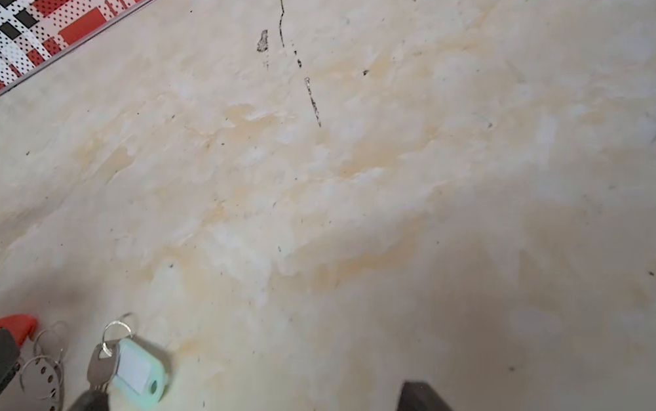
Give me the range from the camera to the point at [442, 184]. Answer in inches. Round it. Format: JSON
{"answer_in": 8}
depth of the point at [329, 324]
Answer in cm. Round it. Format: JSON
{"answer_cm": 20}
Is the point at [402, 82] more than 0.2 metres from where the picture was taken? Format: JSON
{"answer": true}
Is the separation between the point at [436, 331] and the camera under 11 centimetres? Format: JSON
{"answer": false}
